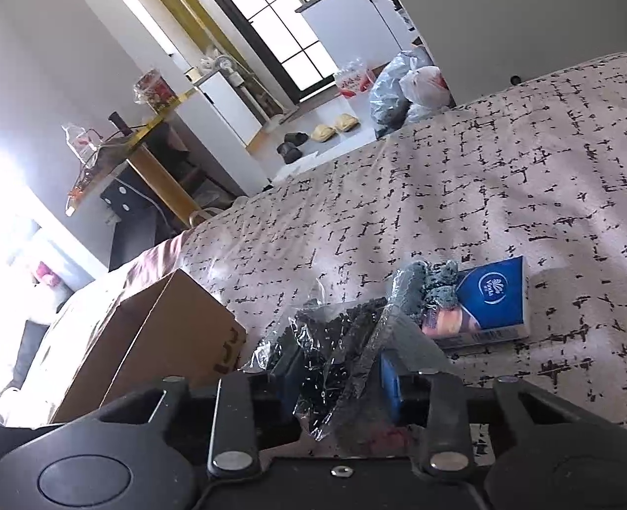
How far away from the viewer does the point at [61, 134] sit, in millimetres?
1481mm from the camera.
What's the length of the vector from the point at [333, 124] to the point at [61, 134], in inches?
About 62.5in, straight-line.
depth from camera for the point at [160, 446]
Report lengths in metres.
Maybe 0.057m.
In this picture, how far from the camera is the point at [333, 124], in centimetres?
The camera is 219.7cm from the point at [333, 124].
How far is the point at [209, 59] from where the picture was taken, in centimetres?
It's 279.4cm away.
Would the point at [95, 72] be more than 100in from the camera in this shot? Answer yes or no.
No
